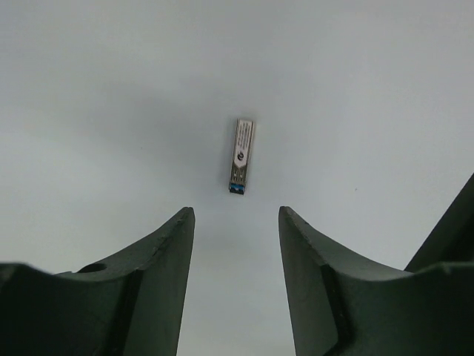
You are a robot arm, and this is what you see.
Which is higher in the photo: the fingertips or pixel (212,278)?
the fingertips
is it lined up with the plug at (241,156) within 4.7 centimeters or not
yes
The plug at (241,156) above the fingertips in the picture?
yes
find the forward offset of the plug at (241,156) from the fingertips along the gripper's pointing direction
0.073 meters
